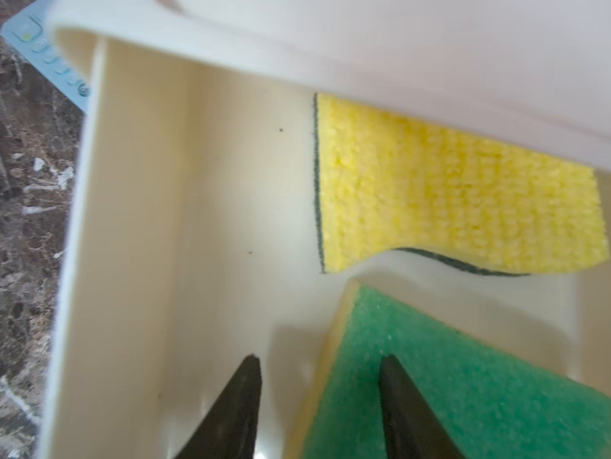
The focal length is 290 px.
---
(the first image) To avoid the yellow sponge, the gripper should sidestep left.
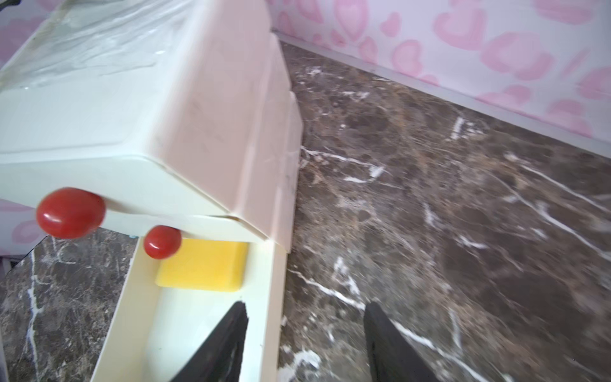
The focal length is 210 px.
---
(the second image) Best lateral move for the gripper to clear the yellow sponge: right.
